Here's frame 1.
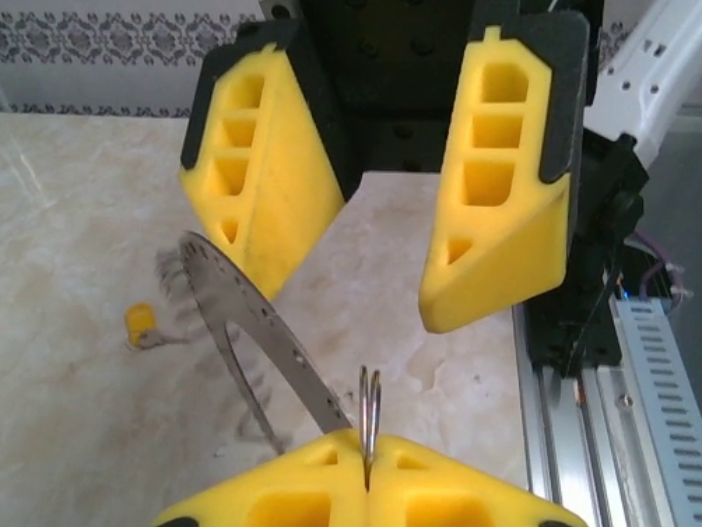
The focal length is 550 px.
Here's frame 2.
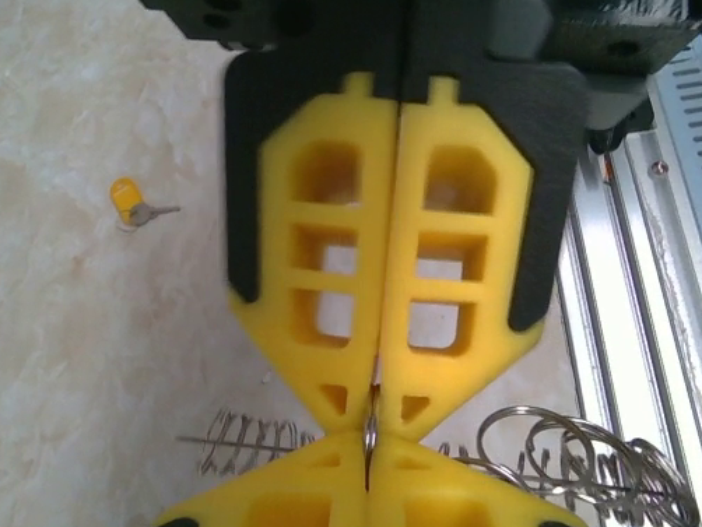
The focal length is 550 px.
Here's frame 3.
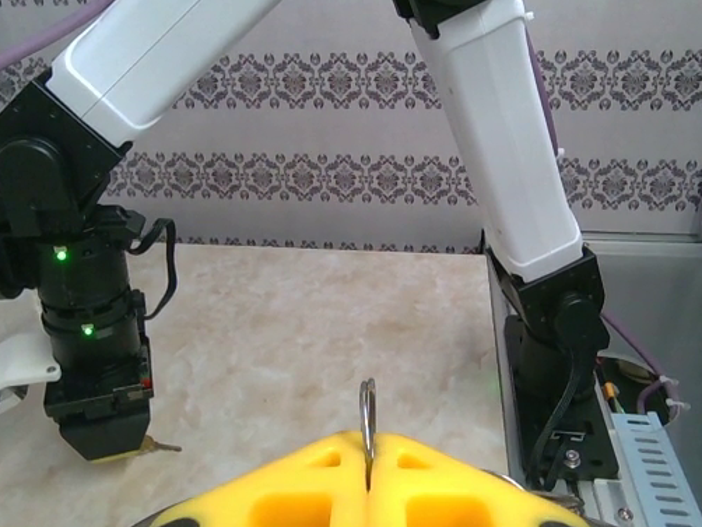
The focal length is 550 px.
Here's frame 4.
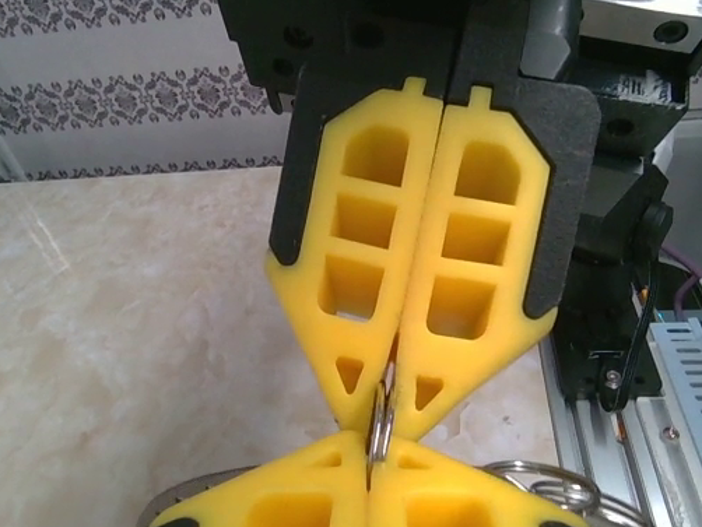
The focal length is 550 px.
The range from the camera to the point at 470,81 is 9.5 centimetres.
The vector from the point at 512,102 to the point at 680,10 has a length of 4.2 centimetres.
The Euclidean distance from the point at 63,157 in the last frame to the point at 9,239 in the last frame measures 20.6 centimetres.
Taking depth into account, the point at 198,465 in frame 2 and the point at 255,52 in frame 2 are 33.6 centimetres apart.
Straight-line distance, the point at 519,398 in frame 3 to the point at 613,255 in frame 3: 31.6 centimetres.
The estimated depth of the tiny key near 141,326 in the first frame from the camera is 47.4 centimetres.
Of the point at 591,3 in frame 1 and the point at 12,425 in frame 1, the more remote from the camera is the point at 12,425 in frame 1.
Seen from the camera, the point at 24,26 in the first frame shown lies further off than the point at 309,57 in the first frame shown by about 58.7 centimetres.
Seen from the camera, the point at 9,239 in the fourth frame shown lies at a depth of 66.4 centimetres.
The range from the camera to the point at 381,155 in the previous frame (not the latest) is 74.0 centimetres.
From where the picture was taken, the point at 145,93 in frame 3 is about 29.7 centimetres away.
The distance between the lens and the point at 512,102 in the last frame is 9.4 centimetres.
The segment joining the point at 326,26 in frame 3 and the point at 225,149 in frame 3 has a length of 22.3 centimetres.
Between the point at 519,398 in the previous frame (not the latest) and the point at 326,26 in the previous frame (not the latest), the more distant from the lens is the point at 326,26 in the previous frame (not the latest).
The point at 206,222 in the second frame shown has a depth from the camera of 42.6 centimetres.
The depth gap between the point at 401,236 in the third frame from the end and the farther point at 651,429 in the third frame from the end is 22.2 centimetres.
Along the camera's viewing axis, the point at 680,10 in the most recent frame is 10.3 centimetres out.
